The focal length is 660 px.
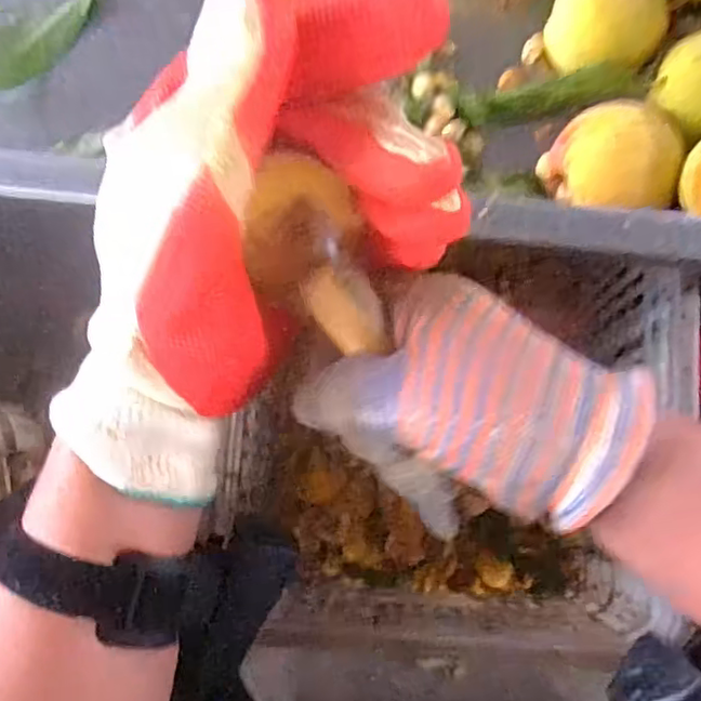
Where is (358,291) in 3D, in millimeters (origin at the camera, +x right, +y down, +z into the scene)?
(2, -19, 243)

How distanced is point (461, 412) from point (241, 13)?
13.2 centimetres

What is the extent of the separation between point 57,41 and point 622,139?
1.062 ft

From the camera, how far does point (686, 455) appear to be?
0.741 ft

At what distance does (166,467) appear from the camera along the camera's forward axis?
0.779ft

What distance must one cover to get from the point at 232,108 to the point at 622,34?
0.862 ft

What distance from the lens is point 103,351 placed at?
0.765 feet

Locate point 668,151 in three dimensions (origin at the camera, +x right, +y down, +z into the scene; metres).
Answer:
(0.159, -0.096, 0.356)

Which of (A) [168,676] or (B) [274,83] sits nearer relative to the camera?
(B) [274,83]

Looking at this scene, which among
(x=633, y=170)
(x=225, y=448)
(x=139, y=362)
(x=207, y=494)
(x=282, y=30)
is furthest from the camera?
(x=225, y=448)

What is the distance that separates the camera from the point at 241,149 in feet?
0.66

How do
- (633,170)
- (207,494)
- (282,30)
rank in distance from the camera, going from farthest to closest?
(633,170) > (207,494) > (282,30)

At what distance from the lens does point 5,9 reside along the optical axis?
42.0 centimetres

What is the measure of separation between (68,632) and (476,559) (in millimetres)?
506

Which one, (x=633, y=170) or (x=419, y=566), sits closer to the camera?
(x=633, y=170)

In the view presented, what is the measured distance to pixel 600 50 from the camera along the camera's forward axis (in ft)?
1.23

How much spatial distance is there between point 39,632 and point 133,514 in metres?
0.05

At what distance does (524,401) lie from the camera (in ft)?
0.71

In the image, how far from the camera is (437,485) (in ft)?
0.78

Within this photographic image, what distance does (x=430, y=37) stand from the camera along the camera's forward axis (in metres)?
0.21

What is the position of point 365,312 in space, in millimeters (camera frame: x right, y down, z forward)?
(5, -12, 245)

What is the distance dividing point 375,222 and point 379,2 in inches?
2.56

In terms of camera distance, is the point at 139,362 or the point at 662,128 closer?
the point at 139,362
